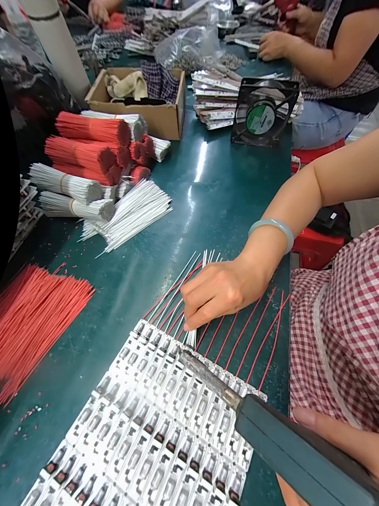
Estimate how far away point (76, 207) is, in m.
0.330
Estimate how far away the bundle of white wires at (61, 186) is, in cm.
35.2
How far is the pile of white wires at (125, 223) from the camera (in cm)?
36.1
